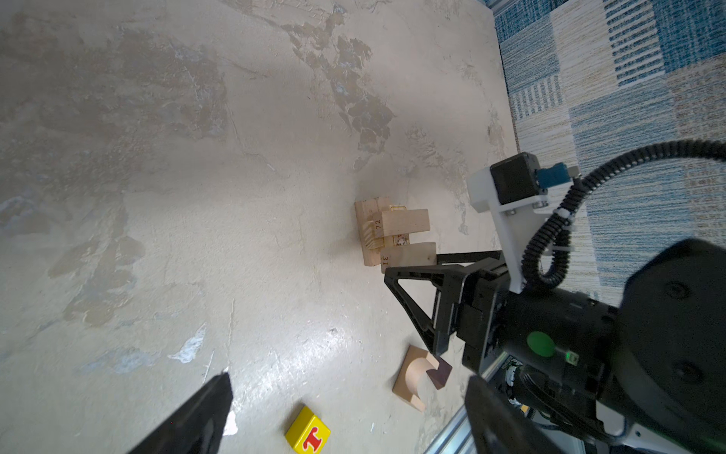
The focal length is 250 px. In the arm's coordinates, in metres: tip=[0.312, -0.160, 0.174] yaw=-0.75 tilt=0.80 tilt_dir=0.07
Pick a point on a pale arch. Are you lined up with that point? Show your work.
Pale arch: at (412, 375)
Going straight down, the gripper lands at: (240, 295)
Gap right in the picture ≈ 0.210 m
Gap up in the picture ≈ -0.119 m
Picture right, in the arm's axes = (cos(yaw), sin(yaw)) = (cos(-0.75), sin(-0.75)) = (0.732, -0.682)
Picture up, in the arm's axes = (-sin(yaw), cos(yaw)) = (0.682, 0.732)
Move = gap right * picture right + gap up * picture up = 0.210 * (0.732, -0.682) + (-0.119) * (0.682, 0.732) = (0.073, -0.230) m
New position = tip + move = (0.312, -0.160) + (0.073, -0.230) = (0.385, -0.390) m
Distance to move = sqrt(0.073^2 + (-0.230)^2) = 0.241 m
Lined up (within 0.02 m)? 0.241 >= 0.02, so no
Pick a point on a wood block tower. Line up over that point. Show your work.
Wood block tower: at (387, 228)
Going straight down, the gripper lands at: (240, 295)
Gap right in the picture ≈ 0.128 m
Gap up in the picture ≈ 0.056 m
Picture right, in the arm's axes = (cos(yaw), sin(yaw)) = (cos(-0.75), sin(-0.75)) = (0.732, -0.682)
Picture up, in the arm's axes = (-sin(yaw), cos(yaw)) = (0.682, 0.732)
Move = gap right * picture right + gap up * picture up = 0.128 * (0.732, -0.682) + 0.056 * (0.682, 0.732) = (0.132, -0.046) m
New position = tip + move = (0.312, -0.160) + (0.132, -0.046) = (0.444, -0.206) m
Distance to move = sqrt(0.132^2 + (-0.046)^2) = 0.140 m
Already lined up (within 0.02 m)? 0.140 >= 0.02, so no
